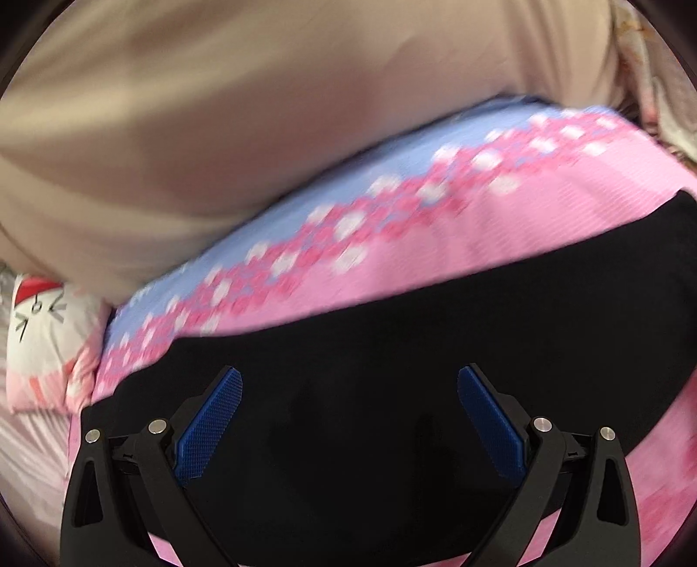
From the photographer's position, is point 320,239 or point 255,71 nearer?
point 255,71

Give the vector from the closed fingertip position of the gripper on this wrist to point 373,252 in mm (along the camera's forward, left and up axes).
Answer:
(127, -23, 73)

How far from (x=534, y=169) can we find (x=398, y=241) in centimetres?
19.3

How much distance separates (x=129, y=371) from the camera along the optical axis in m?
0.324

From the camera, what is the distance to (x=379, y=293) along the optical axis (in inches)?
8.83

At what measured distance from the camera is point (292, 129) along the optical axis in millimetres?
270

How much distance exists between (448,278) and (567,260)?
10.0 cm

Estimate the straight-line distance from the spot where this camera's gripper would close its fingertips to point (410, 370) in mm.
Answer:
44

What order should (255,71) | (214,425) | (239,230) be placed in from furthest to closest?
(239,230) > (255,71) > (214,425)

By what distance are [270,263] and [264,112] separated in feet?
0.596

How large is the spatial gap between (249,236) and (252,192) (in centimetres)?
6.9

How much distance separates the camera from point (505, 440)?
0.207ft

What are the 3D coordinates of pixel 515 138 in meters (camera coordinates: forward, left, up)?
(0.275, -0.227, 0.212)

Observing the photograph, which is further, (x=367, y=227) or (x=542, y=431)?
(x=367, y=227)

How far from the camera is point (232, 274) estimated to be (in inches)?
13.58

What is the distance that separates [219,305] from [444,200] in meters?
0.294

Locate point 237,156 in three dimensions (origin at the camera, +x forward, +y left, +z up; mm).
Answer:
(282, 139, 168)

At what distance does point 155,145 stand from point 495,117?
0.482m

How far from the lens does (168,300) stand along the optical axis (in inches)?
15.74

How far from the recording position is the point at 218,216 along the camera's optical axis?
0.380m

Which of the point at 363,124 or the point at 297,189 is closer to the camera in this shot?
the point at 363,124

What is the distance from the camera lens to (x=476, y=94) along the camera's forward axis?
285mm

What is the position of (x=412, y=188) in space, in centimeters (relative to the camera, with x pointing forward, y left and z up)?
(29.4, -7.3, 12.2)

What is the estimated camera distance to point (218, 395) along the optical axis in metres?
0.086

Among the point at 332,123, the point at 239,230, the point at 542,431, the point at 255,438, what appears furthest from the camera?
the point at 239,230

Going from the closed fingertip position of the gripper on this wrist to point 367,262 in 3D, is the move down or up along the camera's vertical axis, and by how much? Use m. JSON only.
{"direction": "up", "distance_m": 0.063}

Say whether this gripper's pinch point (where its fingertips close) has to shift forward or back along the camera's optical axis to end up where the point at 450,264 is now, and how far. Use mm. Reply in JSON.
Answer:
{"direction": "forward", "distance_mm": 80}
